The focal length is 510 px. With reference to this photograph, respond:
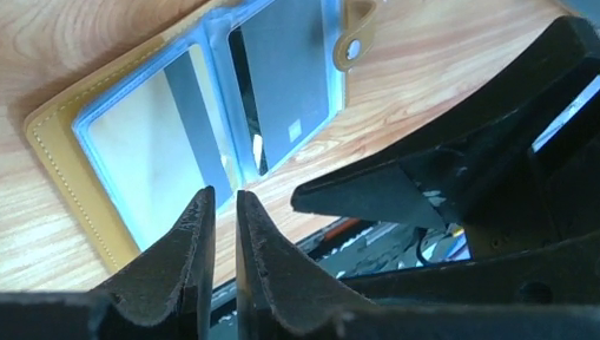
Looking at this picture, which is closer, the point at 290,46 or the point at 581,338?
the point at 581,338

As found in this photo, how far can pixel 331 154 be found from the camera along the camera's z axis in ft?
1.058

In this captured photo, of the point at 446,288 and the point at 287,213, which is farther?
the point at 287,213

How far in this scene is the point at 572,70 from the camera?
6.67 inches

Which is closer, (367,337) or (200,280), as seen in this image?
(367,337)

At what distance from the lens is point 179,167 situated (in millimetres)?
205

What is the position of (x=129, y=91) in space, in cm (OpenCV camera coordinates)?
(-5.9, -2.7, 16.8)

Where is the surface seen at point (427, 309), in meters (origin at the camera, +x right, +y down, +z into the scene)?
(0.008, 0.009, 0.036)

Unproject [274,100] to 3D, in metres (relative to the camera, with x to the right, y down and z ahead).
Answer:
(-0.012, -0.032, 0.232)

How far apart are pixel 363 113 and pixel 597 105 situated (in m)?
0.156

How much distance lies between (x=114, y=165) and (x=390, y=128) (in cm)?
23.1

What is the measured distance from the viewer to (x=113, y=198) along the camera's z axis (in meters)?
0.186

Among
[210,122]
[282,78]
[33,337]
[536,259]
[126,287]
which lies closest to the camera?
[33,337]

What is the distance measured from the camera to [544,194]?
192mm

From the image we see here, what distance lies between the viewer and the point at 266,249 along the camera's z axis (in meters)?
0.099

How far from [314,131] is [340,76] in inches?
1.24

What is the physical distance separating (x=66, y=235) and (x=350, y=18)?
0.172 m

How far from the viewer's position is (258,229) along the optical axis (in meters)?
0.111

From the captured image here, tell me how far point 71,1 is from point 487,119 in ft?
0.475

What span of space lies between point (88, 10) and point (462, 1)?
0.272 metres

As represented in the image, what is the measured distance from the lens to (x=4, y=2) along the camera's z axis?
13.3cm

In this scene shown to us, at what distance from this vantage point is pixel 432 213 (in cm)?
22.5

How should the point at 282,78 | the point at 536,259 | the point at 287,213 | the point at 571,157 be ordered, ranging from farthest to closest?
the point at 287,213, the point at 282,78, the point at 571,157, the point at 536,259
